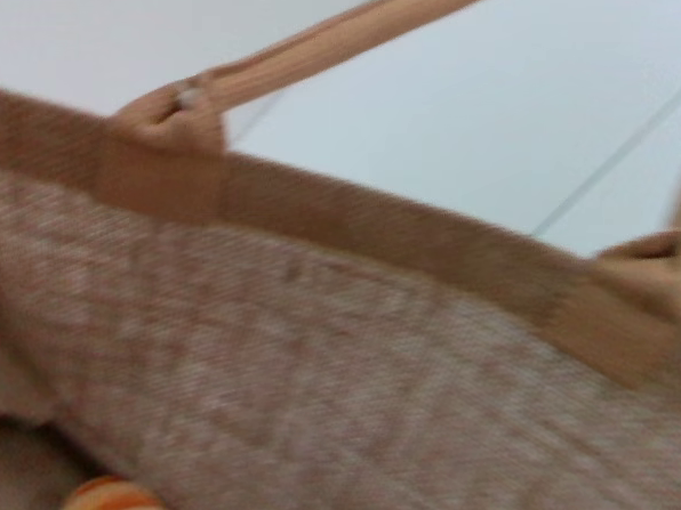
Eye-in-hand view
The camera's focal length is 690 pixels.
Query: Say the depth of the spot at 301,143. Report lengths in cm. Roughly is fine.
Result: approx. 60 centimeters
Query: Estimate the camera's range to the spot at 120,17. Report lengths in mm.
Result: approx. 561 millimeters
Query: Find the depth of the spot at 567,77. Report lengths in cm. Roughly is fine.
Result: approx. 56 centimeters
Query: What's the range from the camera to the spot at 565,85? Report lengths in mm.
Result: approx. 555 millimeters
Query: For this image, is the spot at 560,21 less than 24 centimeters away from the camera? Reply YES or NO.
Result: NO
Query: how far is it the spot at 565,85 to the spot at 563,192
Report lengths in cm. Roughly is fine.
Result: approx. 9 centimeters
